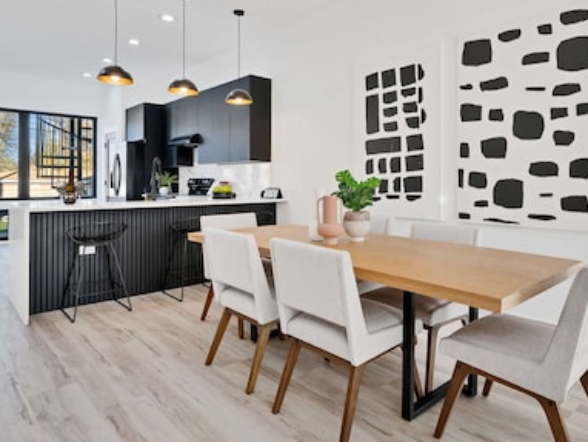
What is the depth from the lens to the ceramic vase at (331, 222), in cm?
251.2
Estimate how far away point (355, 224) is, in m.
2.52
